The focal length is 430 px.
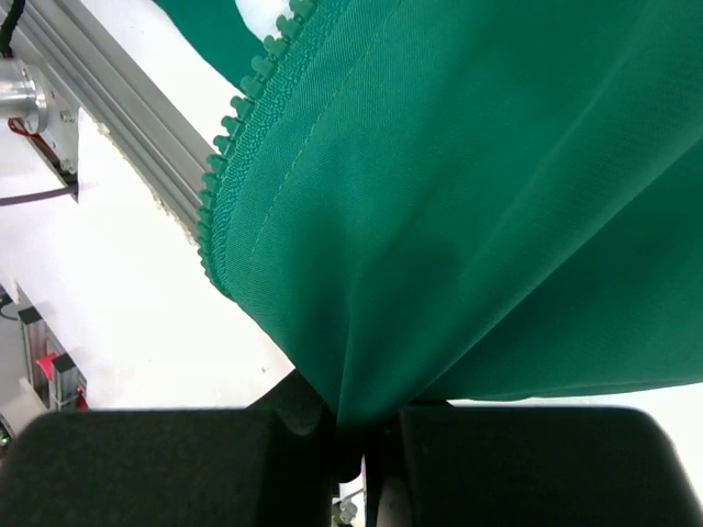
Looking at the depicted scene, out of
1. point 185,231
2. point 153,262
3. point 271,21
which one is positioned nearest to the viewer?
point 271,21

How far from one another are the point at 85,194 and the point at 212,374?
0.758 feet

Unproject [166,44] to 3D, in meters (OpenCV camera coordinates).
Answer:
(-0.131, -0.153, 0.291)

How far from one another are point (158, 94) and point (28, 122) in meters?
0.22

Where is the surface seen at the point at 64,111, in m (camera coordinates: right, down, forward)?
(-0.280, -0.150, 0.405)

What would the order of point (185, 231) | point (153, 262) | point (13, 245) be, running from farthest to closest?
1. point (13, 245)
2. point (153, 262)
3. point (185, 231)

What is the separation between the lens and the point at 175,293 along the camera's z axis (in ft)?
1.33

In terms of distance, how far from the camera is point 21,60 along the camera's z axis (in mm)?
419

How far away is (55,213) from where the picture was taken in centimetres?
51.8

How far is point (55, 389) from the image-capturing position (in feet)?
2.52

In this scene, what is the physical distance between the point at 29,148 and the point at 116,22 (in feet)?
0.89

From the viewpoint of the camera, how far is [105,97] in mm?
363

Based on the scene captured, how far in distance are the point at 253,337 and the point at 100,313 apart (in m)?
0.32

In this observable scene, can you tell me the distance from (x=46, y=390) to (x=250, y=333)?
0.76 m

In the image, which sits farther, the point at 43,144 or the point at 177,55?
the point at 43,144

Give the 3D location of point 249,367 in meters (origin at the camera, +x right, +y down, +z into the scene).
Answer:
(-0.095, 0.085, 0.372)

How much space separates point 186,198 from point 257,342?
0.423 ft

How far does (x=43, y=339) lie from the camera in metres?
0.78

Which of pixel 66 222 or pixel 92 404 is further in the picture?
pixel 92 404

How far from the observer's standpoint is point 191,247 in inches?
14.07

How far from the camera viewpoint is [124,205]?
0.40 m

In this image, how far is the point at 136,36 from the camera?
0.31 meters
